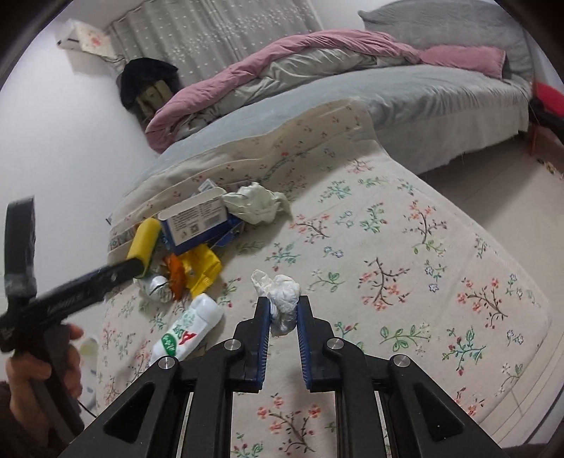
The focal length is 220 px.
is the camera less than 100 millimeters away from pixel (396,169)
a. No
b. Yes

a

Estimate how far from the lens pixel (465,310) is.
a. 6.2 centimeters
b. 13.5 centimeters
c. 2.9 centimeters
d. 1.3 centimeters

b

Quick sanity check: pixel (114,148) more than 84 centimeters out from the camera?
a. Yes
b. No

a

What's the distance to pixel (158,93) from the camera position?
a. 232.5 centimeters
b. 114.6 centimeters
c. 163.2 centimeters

c

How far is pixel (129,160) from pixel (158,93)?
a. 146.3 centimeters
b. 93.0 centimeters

b

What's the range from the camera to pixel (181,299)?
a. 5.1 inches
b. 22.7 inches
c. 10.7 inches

c

